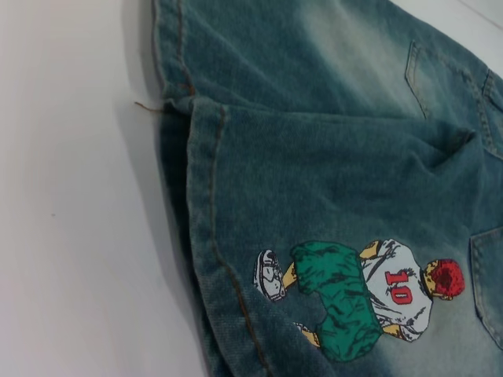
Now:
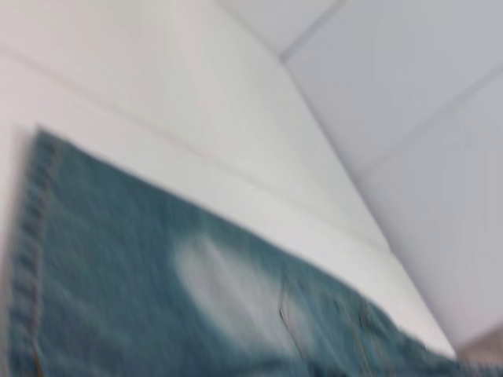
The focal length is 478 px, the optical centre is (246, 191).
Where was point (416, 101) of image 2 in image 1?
out of view
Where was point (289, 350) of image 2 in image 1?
[414, 110]
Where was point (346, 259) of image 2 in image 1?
[478, 38]
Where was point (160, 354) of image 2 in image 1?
[292, 93]
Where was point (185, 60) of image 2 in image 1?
out of view
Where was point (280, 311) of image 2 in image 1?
[405, 75]
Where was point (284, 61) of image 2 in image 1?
out of view
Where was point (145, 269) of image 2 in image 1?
[273, 14]
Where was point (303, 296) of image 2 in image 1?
[430, 65]
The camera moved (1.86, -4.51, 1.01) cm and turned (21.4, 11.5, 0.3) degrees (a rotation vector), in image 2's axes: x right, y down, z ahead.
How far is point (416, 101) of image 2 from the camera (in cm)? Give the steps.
In image 1: out of view, so can't triangulate
Estimated depth ≈ 102.0 cm
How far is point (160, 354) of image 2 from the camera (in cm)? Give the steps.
In image 1: (292, 93)
Lens distortion: small
Corrected for the turn = (292, 93) rotated by (-21.4, -11.5, -0.3) degrees = (195, 274)
Shift in y = 274 − 354 = -80 px
Pixels from centre = 274 − 191 = 83 px
Depth = (focal length × move down − pixels from centre × move ahead) / shift = (478 × (-4.51) − 83 × 1.01) / (-80) = (-2155.78 − 83.83) / (-80) = -2239.61 / (-80) = 28.0 cm
